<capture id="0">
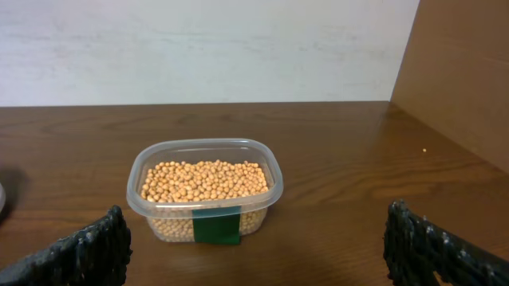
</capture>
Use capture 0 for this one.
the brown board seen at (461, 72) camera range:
50.8 cm.
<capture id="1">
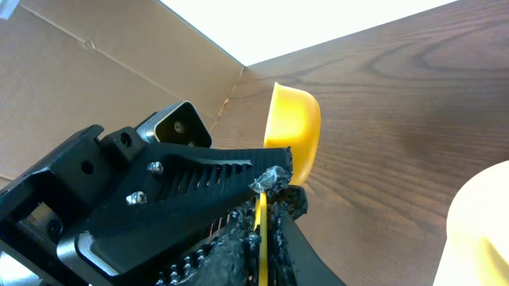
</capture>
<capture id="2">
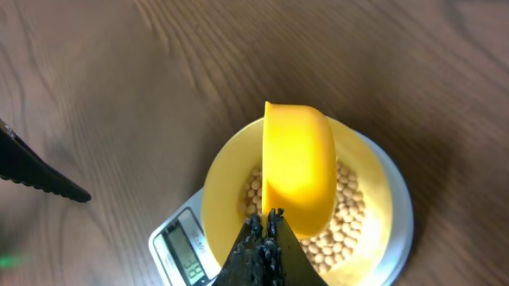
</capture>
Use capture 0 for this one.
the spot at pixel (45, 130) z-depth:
47.0 cm.
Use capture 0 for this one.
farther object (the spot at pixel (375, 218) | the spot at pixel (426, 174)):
The spot at pixel (426, 174).
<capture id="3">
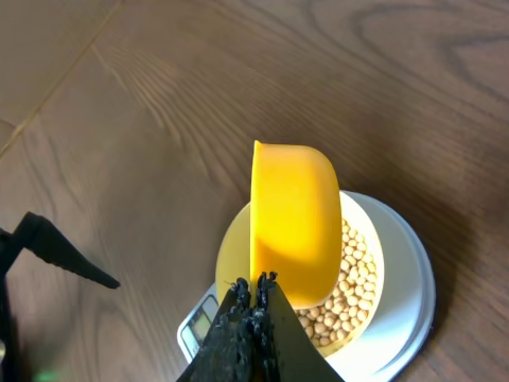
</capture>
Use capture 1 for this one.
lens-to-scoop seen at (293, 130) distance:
13.3 cm.
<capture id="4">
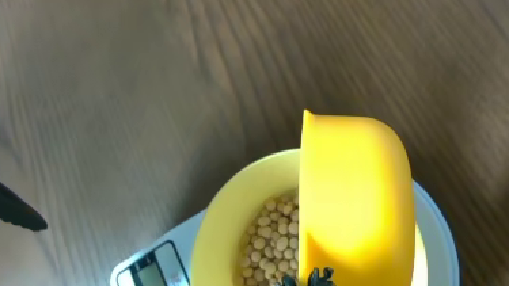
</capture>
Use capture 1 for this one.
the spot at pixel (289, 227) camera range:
8.0 cm.
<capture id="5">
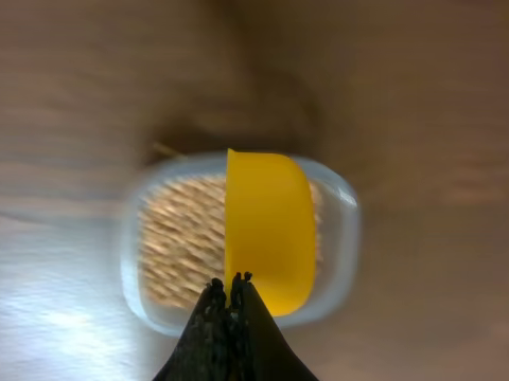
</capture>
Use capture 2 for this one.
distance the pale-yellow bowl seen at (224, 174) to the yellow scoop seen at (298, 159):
10.5 cm.
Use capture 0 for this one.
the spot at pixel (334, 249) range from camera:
28.4 cm.
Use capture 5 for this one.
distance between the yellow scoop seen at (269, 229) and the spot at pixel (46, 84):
21.0 cm.
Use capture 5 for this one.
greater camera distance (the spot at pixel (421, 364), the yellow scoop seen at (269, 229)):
The spot at pixel (421, 364).
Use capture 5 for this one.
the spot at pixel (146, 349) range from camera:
29.9 cm.
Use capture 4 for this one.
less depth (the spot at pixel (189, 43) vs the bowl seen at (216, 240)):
The bowl seen at (216, 240).
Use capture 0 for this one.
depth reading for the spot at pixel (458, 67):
51.3 cm.
